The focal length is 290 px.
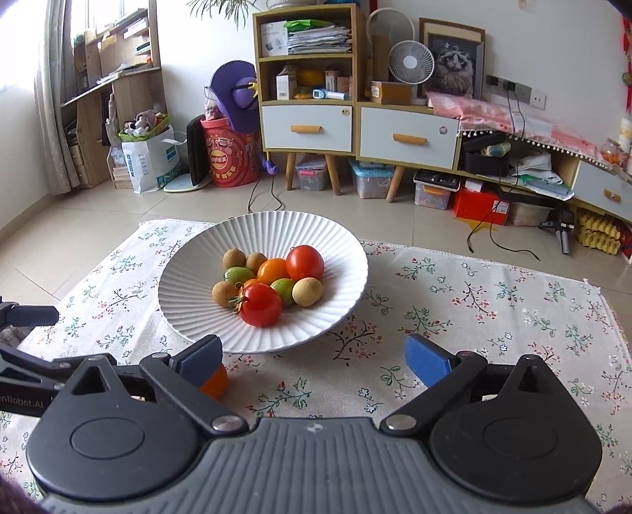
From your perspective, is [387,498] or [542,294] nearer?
[387,498]

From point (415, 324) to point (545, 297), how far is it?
18.8cm

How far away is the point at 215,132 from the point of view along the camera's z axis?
3.826 feet

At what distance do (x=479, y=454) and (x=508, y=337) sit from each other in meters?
0.263

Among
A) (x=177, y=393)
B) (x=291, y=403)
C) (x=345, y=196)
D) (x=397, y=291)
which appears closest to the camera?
(x=177, y=393)

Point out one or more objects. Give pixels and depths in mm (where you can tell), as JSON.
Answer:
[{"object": "orange", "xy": [215, 382]}, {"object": "white ribbed bowl", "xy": [198, 257], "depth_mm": 313}]

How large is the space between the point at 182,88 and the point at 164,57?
0.249 metres

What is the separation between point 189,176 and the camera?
1.439 meters

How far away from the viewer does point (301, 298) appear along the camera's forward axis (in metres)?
0.253

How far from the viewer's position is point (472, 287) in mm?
302

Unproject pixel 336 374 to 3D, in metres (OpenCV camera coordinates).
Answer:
(0.018, 0.085, 0.226)

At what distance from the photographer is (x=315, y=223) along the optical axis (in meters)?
0.339

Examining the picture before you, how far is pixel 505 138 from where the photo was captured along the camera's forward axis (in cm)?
80.3

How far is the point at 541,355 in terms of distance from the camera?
0.220 m

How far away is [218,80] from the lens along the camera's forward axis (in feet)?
3.264

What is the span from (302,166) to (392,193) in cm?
38.7

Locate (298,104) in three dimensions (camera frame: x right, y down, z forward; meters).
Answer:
(-0.057, -0.610, 0.975)

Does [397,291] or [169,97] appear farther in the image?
[169,97]
